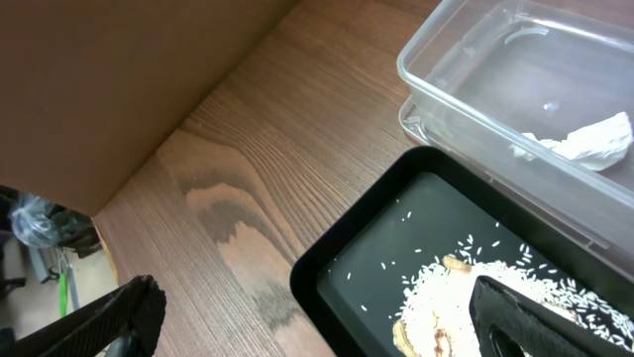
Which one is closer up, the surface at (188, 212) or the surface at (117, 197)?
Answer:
Going with the surface at (188, 212).
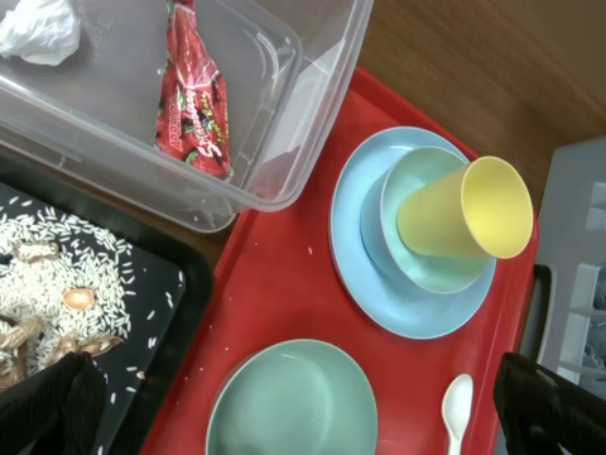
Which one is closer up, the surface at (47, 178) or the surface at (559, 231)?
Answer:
Going with the surface at (47, 178).
